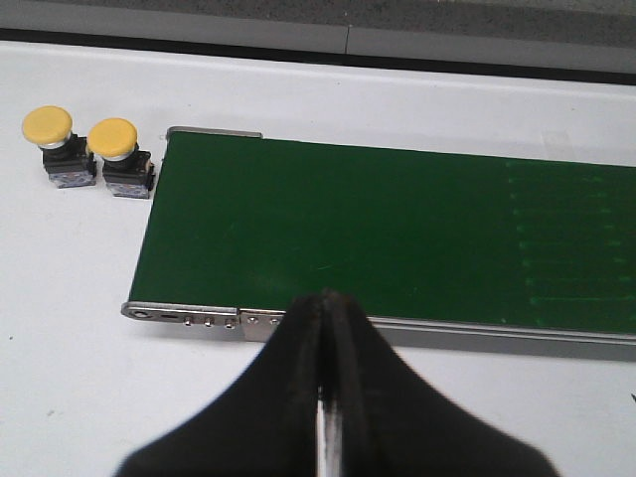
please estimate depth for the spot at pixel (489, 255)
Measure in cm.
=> approximately 37.9 centimeters
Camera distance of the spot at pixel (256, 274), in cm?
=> approximately 35.7 centimeters
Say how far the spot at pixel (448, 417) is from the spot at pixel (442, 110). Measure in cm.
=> approximately 50.6 centimeters
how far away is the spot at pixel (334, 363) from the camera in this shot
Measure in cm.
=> approximately 9.6 centimeters
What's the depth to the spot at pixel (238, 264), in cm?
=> approximately 35.9 centimeters
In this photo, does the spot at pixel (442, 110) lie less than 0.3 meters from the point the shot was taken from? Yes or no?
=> no
